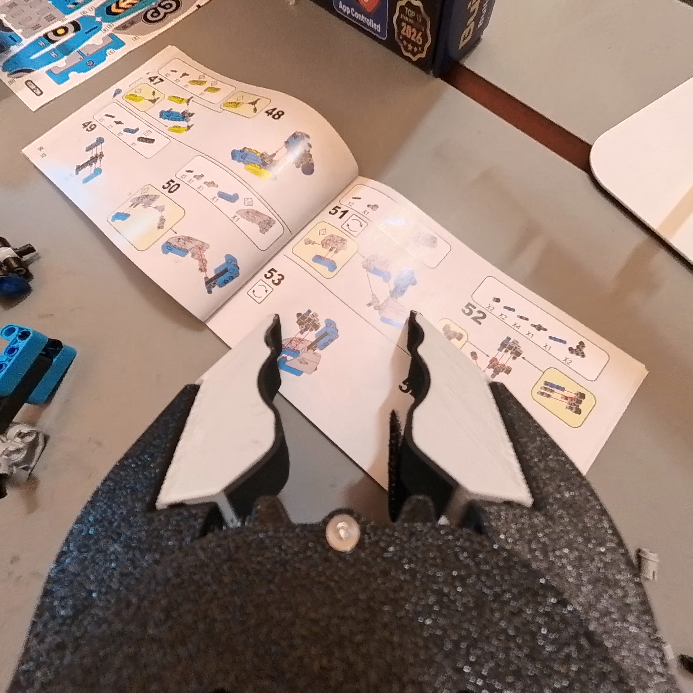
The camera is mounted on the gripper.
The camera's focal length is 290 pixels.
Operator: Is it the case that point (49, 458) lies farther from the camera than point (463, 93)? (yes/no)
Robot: No
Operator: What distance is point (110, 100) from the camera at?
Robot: 20.0 centimeters
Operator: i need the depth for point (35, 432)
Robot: 13.6 centimeters
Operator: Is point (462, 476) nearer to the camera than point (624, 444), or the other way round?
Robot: Point (462, 476)
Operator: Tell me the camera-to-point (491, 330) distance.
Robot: 14.9 centimeters
